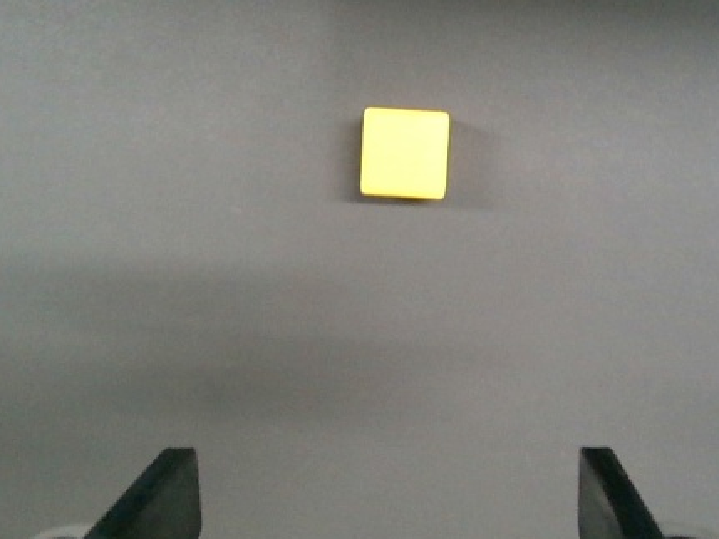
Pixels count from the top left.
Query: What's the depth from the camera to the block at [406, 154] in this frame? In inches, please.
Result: 14.8 in or so.
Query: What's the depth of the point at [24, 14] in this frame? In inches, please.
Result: 16.8 in or so.
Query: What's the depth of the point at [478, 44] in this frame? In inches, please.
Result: 16.0 in or so.
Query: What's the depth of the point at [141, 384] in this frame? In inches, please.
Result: 18.5 in or so.
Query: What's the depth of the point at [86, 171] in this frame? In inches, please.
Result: 17.5 in or so.
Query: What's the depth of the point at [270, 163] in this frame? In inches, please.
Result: 17.0 in or so.
